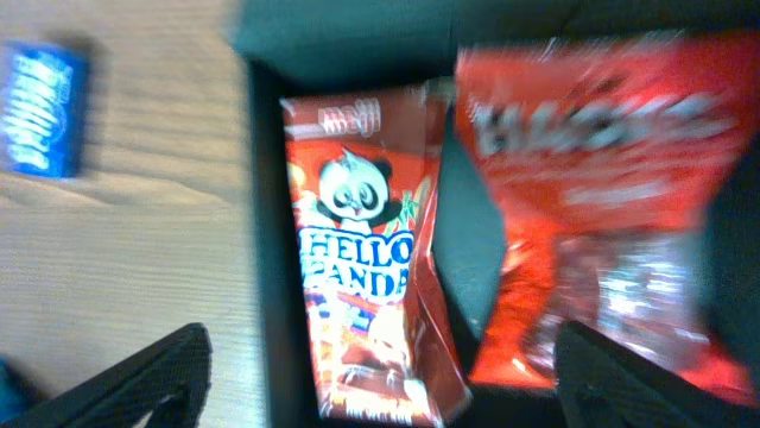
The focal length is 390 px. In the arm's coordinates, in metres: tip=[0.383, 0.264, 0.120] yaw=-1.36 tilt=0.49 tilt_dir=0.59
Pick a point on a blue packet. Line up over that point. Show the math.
Blue packet: at (45, 85)
Where the gripper would land: (406, 302)
Gap right in the picture ≈ -0.219 m
Gap up in the picture ≈ 0.113 m
Picture right, in the arm's axes = (cos(yaw), sin(yaw)) = (cos(-1.36), sin(-1.36)) = (0.209, -0.978)
Picture up, in the arm's axes = (-sin(yaw), cos(yaw)) = (0.978, 0.209)
Move = gap right × picture right + gap up × picture up = -0.219 × (0.209, -0.978) + 0.113 × (0.978, 0.209) = (0.065, 0.238) m
Target = tip + move = (0.383, 0.264) + (0.065, 0.238) = (0.448, 0.502) m
Length of the move = √(0.065² + 0.238²) = 0.247 m
Lined up to begin with (within 0.02 m)? 0.247 ≥ 0.02, so no
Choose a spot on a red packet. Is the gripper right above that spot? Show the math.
Red packet: at (608, 126)
Where the gripper would land: (406, 302)
Gap right in the picture ≈ 0.076 m
Gap up in the picture ≈ 0.069 m
Picture right, in the arm's axes = (cos(yaw), sin(yaw)) = (cos(-1.36), sin(-1.36)) = (0.209, -0.978)
Picture up, in the arm's axes = (-sin(yaw), cos(yaw)) = (0.978, 0.209)
Move = gap right × picture right + gap up × picture up = 0.076 × (0.209, -0.978) + 0.069 × (0.978, 0.209) = (0.083, -0.060) m
Target = tip + move = (0.383, 0.264) + (0.083, -0.060) = (0.466, 0.204) m
Length of the move = √(0.083² + (-0.060)²) = 0.102 m
Lined up (within 0.02 m)? 0.102 ≥ 0.02, so no
